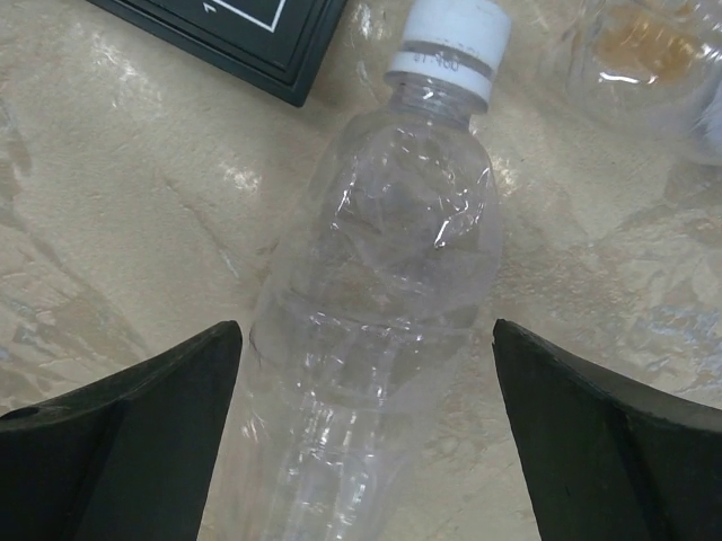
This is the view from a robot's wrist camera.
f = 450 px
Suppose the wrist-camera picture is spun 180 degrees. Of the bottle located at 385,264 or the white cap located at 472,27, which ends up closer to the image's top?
the bottle
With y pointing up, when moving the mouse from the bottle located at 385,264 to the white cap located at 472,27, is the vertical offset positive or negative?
positive
